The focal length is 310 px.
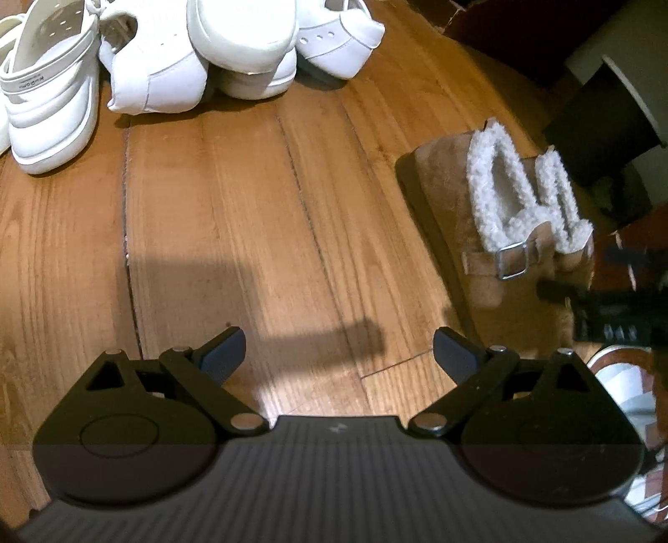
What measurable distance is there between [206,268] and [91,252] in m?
0.086

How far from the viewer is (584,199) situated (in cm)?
48.6

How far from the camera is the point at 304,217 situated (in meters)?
0.232

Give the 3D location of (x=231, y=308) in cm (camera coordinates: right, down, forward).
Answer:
(-6.7, 3.1, 18.8)

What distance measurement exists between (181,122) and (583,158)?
0.675 m

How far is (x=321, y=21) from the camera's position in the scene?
0.230 metres

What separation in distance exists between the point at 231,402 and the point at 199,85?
0.217 metres

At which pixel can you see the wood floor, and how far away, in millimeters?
[234, 200], 216 millimeters

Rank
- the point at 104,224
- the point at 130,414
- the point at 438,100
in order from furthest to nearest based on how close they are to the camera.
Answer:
1. the point at 438,100
2. the point at 104,224
3. the point at 130,414

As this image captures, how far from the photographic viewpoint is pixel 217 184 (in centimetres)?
21.5

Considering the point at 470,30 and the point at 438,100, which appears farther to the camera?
the point at 470,30

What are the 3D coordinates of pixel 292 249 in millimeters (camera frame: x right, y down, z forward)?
(-32, -7, 219)

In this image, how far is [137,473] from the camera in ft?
0.124

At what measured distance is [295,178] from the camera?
242 mm

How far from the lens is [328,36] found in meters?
0.237

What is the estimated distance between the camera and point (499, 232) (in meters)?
0.201

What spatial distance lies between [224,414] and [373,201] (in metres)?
0.225

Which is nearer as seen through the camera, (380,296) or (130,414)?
(130,414)
